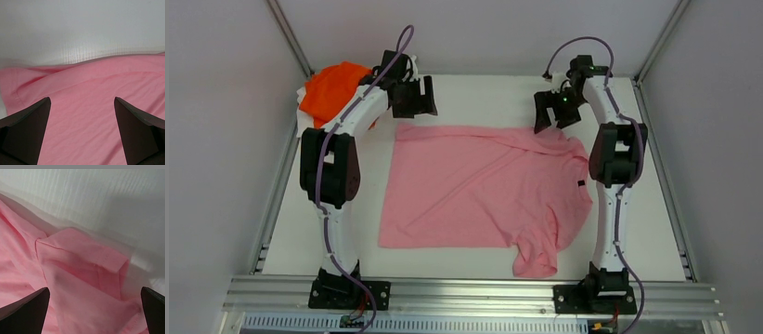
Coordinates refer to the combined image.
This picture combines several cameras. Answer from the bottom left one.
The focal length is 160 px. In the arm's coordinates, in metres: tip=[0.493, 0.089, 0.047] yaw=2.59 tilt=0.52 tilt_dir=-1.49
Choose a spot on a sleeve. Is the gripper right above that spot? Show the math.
Sleeve: pixel (82, 249)
Spot straight below the gripper: (96, 288)
Gap right in the image ≈ -0.018 m
Gap up in the image ≈ 0.033 m
Image right, in the arm's axes = (cos(yaw), sin(yaw)) = (cos(2.59), sin(2.59)) = (-0.852, 0.524)
Image up, in the arm's axes = (-sin(yaw), cos(yaw)) = (-0.524, -0.852)
Move = gap right · image right + gap up · image up = -0.018 · (-0.852, 0.524) + 0.033 · (-0.524, -0.852) = (-0.002, -0.038) m
Target = tip + move = (0.493, 0.089) + (-0.002, -0.038) = (0.491, 0.051) m
Distance to move = √((-0.002)² + (-0.038)²) = 0.038 m
Lined up (within 0.02 m)? 0.038 ≥ 0.02, so no
